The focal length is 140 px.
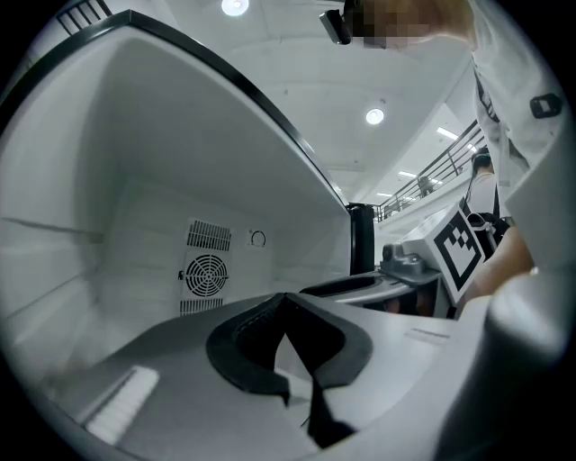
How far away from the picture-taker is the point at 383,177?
19.074 ft

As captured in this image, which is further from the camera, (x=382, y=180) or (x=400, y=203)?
(x=382, y=180)

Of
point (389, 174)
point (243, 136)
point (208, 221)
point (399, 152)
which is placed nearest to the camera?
point (243, 136)

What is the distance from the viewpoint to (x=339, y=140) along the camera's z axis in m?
4.73

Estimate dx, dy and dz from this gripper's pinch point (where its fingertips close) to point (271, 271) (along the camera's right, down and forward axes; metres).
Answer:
(-0.041, 0.072, 0.248)

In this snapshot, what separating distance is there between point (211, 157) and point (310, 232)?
253 millimetres

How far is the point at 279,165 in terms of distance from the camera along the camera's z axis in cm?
13.4

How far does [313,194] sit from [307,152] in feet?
0.23

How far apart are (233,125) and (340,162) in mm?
7058

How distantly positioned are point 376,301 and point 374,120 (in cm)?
478.4

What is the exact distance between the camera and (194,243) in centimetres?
22.0

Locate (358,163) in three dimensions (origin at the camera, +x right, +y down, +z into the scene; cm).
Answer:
(357.4, -295.6, 559.1)

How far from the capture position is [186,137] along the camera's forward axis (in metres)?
0.09

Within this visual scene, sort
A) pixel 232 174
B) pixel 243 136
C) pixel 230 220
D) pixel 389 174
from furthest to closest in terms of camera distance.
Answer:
pixel 389 174
pixel 230 220
pixel 232 174
pixel 243 136

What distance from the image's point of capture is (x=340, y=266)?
0.840 feet

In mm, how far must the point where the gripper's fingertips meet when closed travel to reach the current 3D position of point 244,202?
174

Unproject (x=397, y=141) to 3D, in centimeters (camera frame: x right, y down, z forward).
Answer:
(442.7, -326.0, 380.2)

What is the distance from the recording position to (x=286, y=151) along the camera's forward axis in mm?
116

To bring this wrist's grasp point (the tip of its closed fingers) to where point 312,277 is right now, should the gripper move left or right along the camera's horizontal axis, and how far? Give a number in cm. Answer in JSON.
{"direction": "right", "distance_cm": 5.8}

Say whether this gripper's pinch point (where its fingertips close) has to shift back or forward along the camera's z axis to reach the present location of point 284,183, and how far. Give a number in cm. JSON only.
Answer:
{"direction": "forward", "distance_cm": 5.7}

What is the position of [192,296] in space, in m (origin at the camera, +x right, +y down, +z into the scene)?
(-0.164, 0.128, 0.199)

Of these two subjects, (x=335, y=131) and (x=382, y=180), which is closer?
(x=335, y=131)

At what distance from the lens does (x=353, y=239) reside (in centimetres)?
27.0

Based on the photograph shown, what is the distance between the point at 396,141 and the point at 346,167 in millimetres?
2631

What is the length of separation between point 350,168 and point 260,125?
7.44 meters

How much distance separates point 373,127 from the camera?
3.70 meters

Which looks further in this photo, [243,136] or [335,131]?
[335,131]
